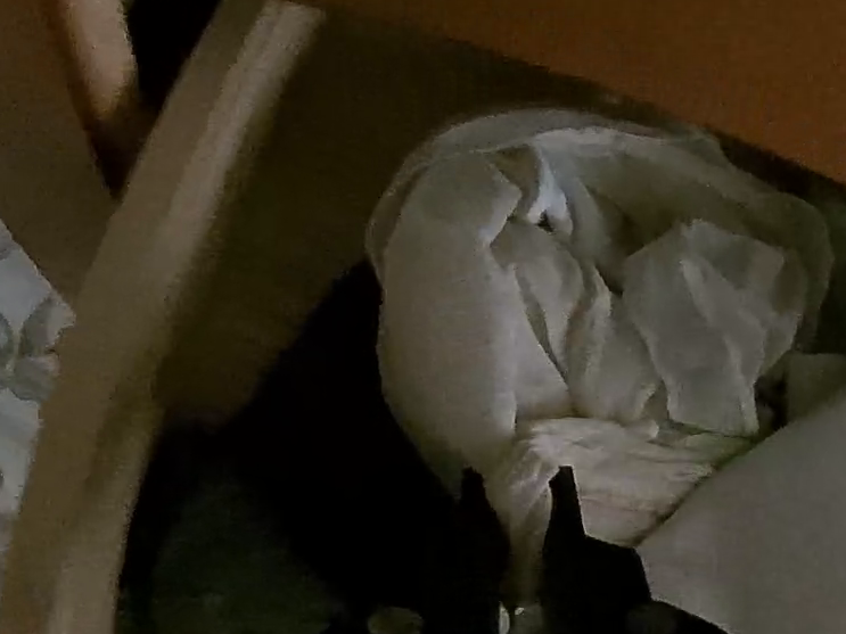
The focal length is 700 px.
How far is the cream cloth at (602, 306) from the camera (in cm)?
15.5
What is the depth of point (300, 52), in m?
0.175
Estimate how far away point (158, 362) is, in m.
0.117
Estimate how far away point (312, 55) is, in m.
0.184
